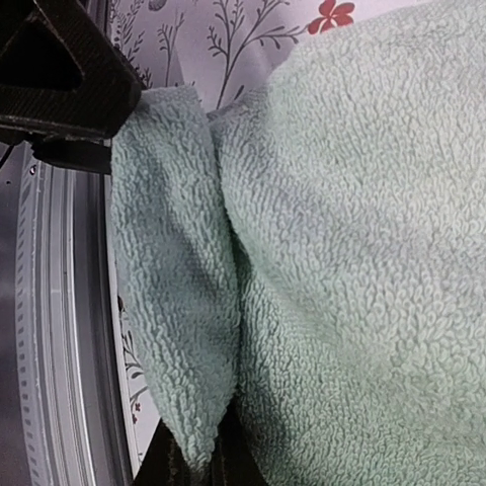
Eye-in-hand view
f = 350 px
To be aimed dead at the towel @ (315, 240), I should move in my camera view up.
The horizontal offset in the image from the tool tip to the towel is 2.7 centimetres to the right.
